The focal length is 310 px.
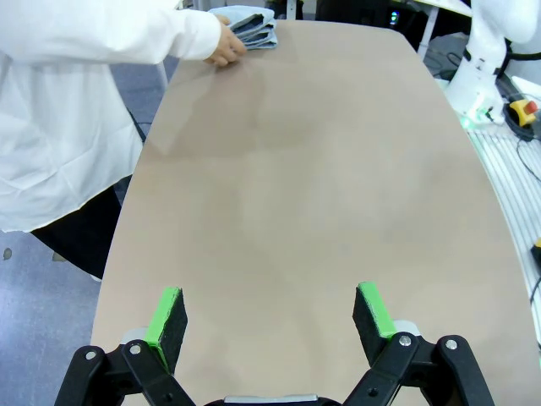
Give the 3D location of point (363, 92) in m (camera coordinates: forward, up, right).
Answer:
(0.560, 0.230, 0.186)

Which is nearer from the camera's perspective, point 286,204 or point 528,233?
point 286,204

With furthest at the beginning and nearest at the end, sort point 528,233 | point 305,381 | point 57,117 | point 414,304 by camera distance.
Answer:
point 528,233 → point 57,117 → point 414,304 → point 305,381

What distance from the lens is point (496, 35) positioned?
1.766 feet

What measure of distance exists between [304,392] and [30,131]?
50.0 cm

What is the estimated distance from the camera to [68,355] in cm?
103.8

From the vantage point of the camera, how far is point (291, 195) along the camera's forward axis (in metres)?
0.42

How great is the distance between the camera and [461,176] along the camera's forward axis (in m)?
0.44

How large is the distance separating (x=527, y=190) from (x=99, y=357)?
36.00 inches

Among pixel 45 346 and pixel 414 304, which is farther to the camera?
pixel 45 346

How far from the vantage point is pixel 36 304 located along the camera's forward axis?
115.4 cm

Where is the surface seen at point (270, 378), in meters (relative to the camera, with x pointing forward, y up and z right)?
(0.290, -0.179, 0.002)

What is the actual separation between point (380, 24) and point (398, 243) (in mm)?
1735

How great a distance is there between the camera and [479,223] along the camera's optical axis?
0.39m

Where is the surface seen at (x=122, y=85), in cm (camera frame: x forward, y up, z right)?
(210.9, 97.2, -116.8)

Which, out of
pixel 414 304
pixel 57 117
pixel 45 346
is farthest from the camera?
pixel 45 346

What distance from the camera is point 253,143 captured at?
477 millimetres

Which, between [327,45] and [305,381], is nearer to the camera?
[305,381]

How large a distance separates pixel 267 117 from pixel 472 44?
0.61 m

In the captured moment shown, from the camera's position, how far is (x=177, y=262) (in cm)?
36.5

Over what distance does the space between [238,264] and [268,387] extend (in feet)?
0.49

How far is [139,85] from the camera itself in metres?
2.09

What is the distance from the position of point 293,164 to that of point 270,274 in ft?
0.57
